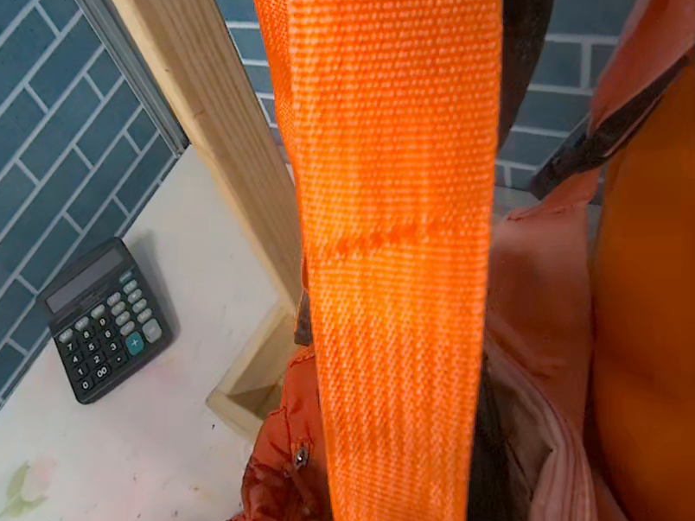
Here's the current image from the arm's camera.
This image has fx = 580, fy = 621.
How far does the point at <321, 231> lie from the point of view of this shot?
0.110 m
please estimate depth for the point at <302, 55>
0.099 m
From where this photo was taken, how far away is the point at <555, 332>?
0.357 m
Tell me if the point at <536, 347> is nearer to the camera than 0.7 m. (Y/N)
Y
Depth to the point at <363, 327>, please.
0.117 m
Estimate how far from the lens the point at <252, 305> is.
0.569 m
